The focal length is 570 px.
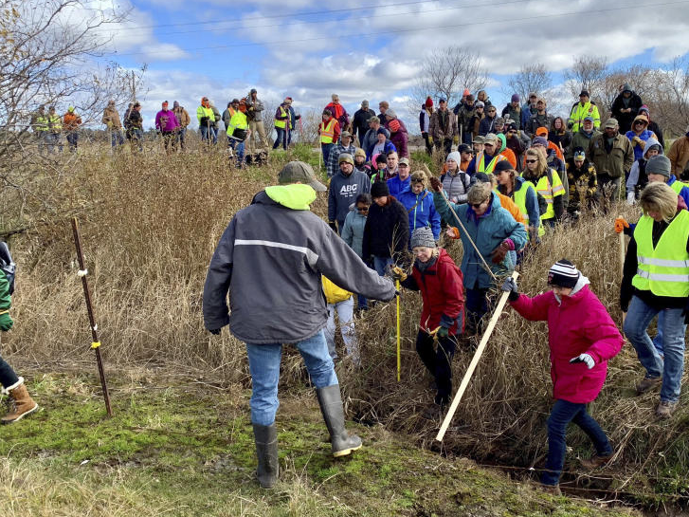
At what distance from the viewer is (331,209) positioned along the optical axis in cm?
797

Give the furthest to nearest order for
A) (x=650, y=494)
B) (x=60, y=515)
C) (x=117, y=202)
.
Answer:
(x=117, y=202)
(x=650, y=494)
(x=60, y=515)

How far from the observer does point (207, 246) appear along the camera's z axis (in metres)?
7.61

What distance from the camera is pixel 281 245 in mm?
3330

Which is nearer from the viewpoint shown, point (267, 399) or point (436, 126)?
point (267, 399)

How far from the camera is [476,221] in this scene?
546 centimetres

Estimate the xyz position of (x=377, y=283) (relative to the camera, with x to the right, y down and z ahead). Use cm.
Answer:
(21, 15, 354)

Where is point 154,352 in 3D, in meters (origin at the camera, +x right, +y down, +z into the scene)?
(-2.01, 1.00, 6.20)

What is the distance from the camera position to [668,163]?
16.6 ft

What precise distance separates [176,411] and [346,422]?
4.64 ft

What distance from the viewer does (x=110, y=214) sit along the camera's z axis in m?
8.12

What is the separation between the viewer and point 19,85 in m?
7.19

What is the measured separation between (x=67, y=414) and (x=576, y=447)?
13.5 feet

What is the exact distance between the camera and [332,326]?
5670 millimetres

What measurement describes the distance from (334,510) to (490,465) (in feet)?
5.70

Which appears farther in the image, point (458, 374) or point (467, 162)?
point (467, 162)

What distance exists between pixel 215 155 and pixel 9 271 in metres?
4.68

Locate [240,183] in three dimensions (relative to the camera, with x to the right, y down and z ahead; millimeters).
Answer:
(-1512, -1093, 8400)

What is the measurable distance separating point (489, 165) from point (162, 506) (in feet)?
21.1

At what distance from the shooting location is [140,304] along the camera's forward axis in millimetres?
7032

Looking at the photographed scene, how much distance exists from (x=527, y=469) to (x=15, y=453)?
3608 mm

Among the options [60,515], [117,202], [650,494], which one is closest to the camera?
[60,515]

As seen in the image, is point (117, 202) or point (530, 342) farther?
point (117, 202)
